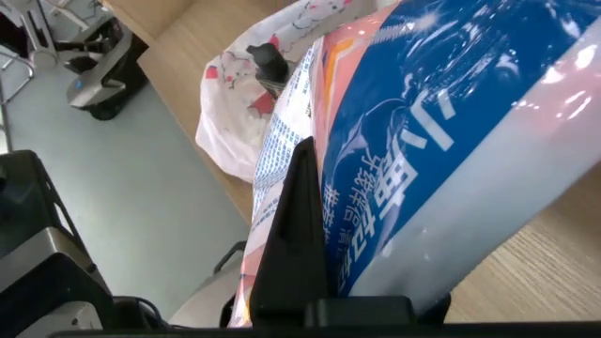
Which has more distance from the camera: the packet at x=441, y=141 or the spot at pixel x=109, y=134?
The spot at pixel x=109, y=134

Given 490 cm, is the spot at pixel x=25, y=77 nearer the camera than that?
Yes

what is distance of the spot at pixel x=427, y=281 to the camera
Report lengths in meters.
0.061 m

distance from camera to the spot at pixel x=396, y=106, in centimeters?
6.2 cm

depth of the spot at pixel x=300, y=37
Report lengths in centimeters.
43.4 cm

